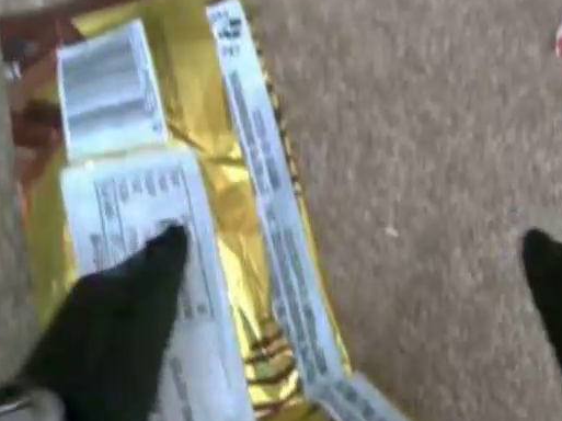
| the spot at (447, 326) depth value (millimetres) | 153 |
| the spot at (69, 84) vs the spot at (277, 50) farther | spot at (277, 50) |
| the wrapper at (151, 139) depth estimate (millimetres) | 149 |
